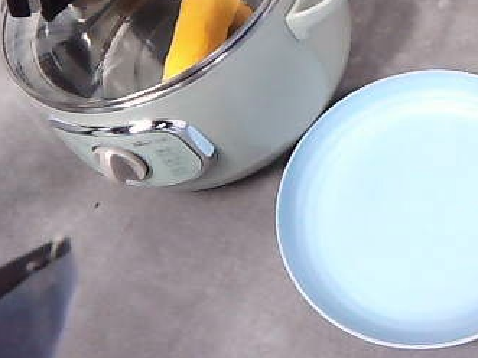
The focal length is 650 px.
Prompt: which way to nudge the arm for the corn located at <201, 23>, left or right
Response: left

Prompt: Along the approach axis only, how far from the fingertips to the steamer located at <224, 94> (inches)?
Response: 11.2 inches

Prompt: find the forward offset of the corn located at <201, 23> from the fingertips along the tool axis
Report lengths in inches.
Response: 15.0 inches

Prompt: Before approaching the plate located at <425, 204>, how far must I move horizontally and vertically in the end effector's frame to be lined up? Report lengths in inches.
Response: 3.2 inches to the right / 5.4 inches down

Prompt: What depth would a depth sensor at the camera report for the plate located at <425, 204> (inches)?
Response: 17.5 inches

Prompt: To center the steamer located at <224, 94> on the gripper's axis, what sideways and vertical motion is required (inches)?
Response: 2.0 inches to the left / 2.3 inches down

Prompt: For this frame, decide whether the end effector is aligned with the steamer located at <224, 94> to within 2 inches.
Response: nope

